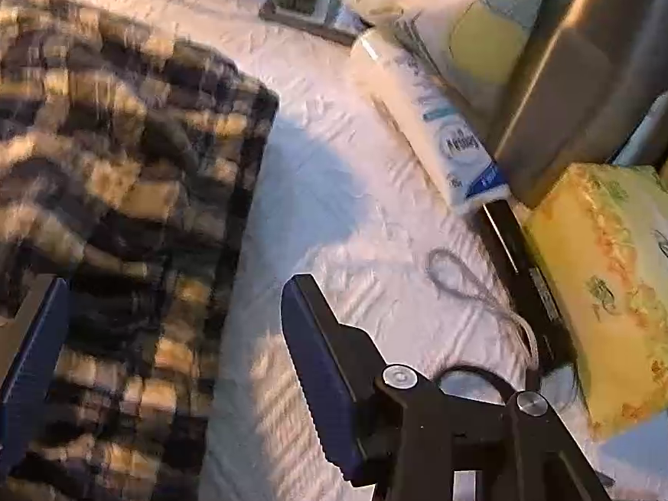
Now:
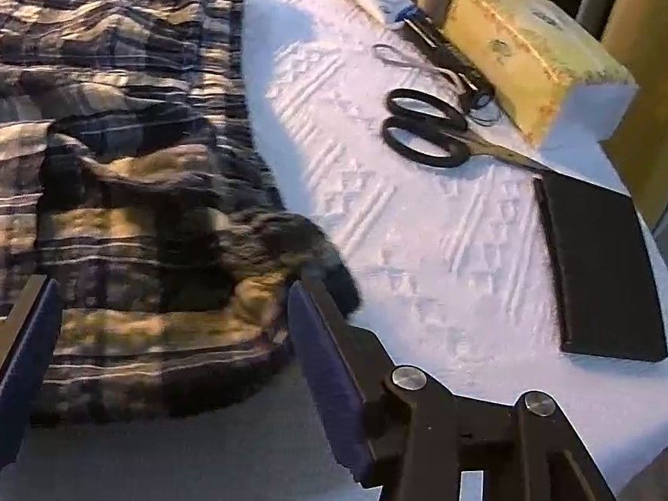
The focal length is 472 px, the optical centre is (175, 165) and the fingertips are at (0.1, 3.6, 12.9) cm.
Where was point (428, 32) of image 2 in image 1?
[511, 238]
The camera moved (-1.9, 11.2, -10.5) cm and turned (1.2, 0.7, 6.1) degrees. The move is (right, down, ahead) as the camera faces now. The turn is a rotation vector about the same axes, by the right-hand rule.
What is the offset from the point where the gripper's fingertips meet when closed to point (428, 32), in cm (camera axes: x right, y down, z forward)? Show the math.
Same point in image 1: (511, 238)
Lens distortion: too large to triangulate
Depth by eye: about 28.2 cm
Right of the camera: about 17.5 cm
Down from the camera: about -9.2 cm
From the fingertips = (right, down, depth) - fingertips = (17.5, -9.2, 28.2) - (0.1, 3.6, 12.9) = (17.4, -12.8, 15.3) cm
Is that point where the fingertips would close? no
